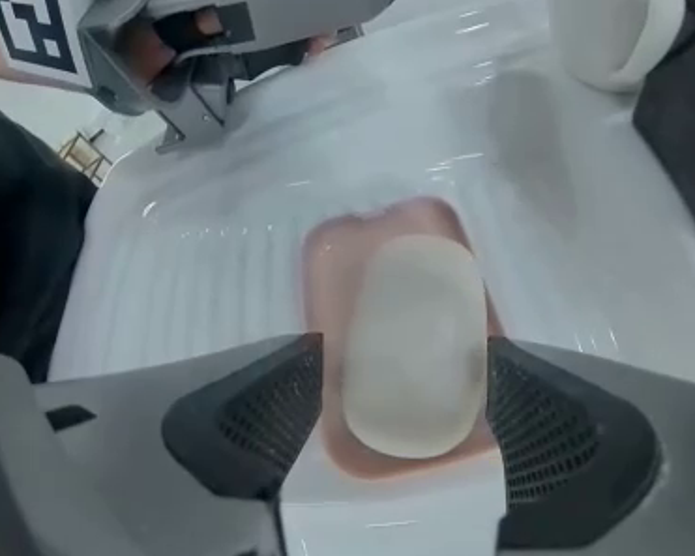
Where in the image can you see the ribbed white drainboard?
(193, 264)

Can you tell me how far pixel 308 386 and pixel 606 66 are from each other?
19.2cm

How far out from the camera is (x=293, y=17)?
0.282ft

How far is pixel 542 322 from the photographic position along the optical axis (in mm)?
97

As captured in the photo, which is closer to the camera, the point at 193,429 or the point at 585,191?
the point at 193,429

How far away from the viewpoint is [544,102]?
0.10m

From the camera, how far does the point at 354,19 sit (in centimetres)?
9.0

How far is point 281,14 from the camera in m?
0.08

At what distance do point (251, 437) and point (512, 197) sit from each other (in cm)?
13.2

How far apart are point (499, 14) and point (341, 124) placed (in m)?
0.13

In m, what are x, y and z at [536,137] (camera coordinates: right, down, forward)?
(0.090, -0.064, 0.104)

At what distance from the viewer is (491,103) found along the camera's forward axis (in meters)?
0.12

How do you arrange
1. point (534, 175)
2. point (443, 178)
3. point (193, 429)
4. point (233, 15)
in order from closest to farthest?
point (193, 429)
point (233, 15)
point (534, 175)
point (443, 178)

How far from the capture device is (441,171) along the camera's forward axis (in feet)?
0.42

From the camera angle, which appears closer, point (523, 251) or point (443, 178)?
point (523, 251)

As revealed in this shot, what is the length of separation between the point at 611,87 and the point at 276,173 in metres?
0.19

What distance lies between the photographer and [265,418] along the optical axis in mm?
85

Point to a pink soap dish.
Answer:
(349, 257)

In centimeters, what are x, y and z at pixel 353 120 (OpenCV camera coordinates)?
(0.1, -9.0, 14.7)
